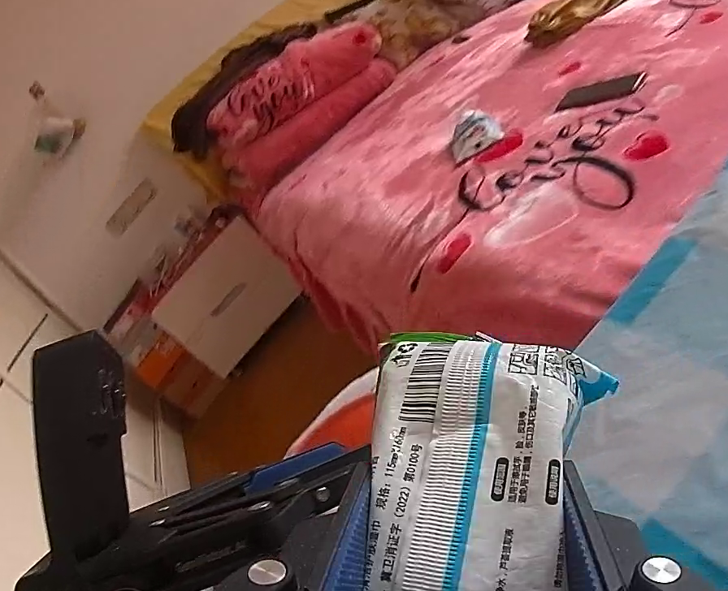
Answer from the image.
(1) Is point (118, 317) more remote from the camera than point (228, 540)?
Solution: yes
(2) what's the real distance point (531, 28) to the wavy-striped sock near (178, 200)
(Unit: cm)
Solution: No wavy-striped sock in view, so I can't say.
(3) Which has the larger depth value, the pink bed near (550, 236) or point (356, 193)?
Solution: Of the two, the pink bed near (550, 236) and point (356, 193), the farther is point (356, 193).
